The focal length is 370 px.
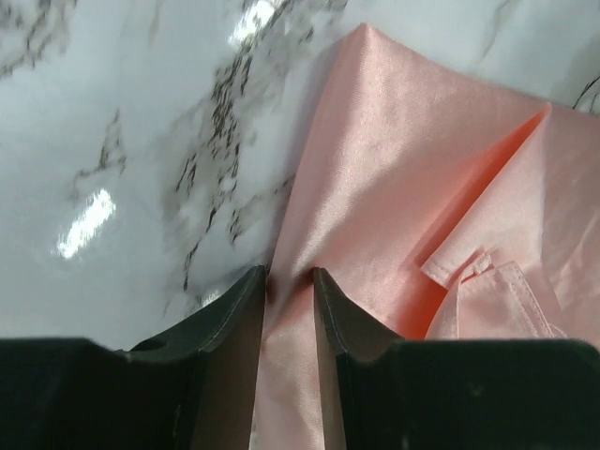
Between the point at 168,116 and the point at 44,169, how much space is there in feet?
0.143

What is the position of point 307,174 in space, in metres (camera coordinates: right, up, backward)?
(0.002, 0.021, -0.144)

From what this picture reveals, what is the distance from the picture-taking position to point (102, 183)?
12.6 cm

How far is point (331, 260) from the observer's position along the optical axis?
158mm

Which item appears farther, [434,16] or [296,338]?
[296,338]

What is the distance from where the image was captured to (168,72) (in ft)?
0.395

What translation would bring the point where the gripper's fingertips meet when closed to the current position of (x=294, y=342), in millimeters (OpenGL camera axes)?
(3, -33, -18)

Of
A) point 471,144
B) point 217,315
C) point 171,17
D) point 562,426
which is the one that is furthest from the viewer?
point 471,144

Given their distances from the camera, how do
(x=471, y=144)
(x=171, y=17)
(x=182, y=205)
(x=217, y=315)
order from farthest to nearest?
(x=471, y=144)
(x=182, y=205)
(x=171, y=17)
(x=217, y=315)

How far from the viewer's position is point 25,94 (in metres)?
0.111

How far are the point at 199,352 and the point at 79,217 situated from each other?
89 millimetres

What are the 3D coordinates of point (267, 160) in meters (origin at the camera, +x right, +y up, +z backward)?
(-0.013, 0.026, -0.140)

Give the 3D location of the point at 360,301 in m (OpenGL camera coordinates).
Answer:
(0.027, -0.034, -0.172)

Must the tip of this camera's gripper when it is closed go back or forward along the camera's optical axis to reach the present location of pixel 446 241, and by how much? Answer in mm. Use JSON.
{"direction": "forward", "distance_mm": 22}

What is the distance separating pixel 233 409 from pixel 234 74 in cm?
10.4

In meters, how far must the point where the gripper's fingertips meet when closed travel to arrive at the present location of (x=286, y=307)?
0.017

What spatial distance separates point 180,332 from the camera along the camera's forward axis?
0.082 metres

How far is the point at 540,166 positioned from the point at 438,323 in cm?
8.9

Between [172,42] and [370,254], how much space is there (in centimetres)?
11.3

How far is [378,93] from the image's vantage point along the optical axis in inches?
5.51

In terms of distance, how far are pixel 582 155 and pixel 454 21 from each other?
103 millimetres

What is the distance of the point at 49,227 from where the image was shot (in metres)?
0.125

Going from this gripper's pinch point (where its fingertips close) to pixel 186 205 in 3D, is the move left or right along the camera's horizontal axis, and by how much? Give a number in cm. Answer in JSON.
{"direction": "left", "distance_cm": 3.7}

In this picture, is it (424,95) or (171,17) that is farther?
(424,95)

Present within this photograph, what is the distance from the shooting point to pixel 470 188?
0.168 meters

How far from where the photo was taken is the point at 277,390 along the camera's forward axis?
0.567ft

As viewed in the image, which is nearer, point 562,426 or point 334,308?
point 562,426
